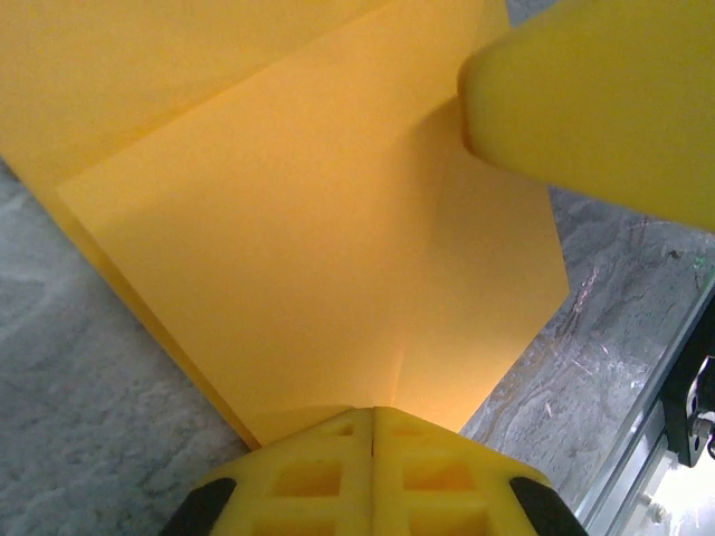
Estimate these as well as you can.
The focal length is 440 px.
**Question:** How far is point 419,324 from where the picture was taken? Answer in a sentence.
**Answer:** I'd say 97 millimetres.

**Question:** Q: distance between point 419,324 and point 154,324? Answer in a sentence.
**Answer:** It's about 55 millimetres.

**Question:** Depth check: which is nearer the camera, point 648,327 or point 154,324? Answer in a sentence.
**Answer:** I'd say point 154,324.

